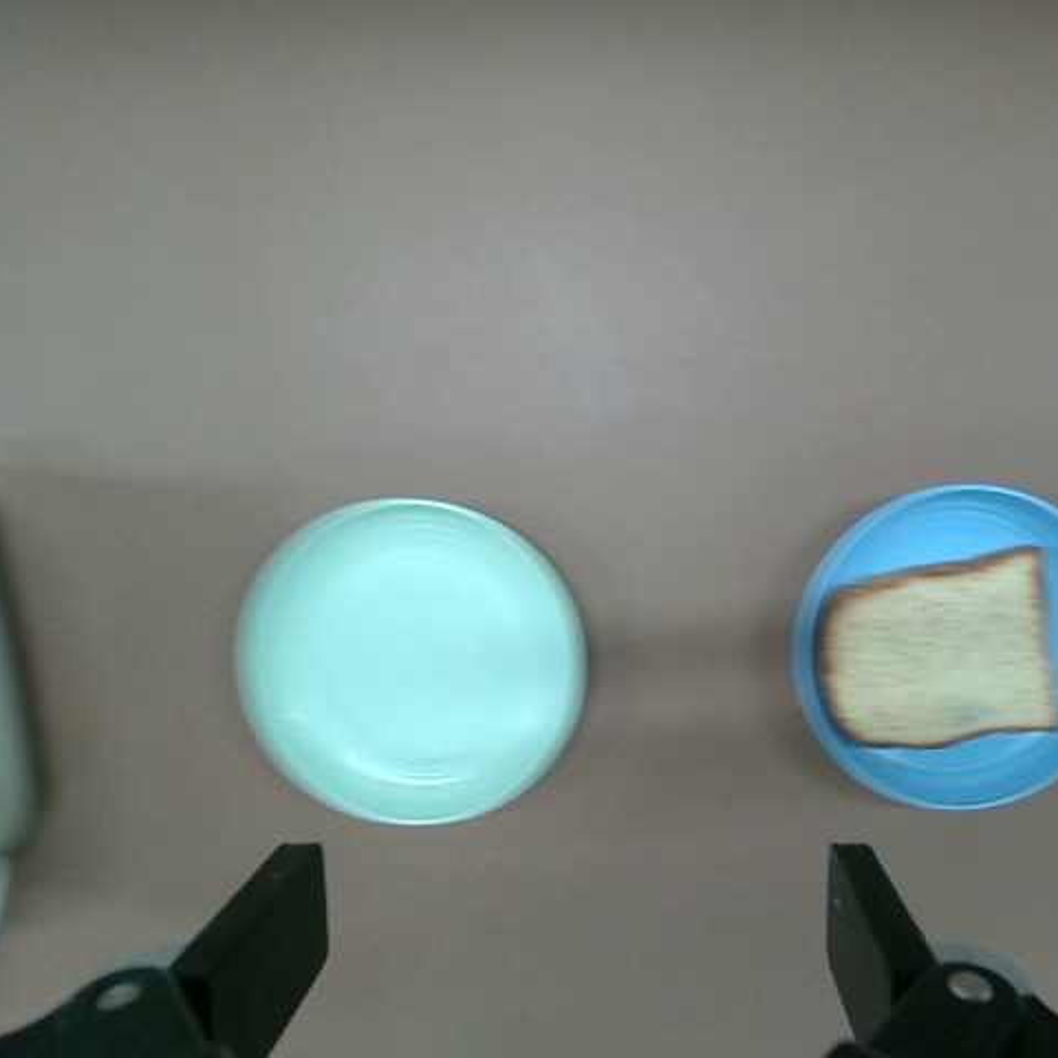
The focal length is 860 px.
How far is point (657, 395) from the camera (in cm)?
51.5
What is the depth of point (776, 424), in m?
0.517
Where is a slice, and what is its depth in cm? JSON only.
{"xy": [931, 651], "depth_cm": 50.5}
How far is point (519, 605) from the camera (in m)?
0.519
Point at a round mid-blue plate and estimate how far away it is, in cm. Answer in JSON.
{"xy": [951, 523], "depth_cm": 51.8}
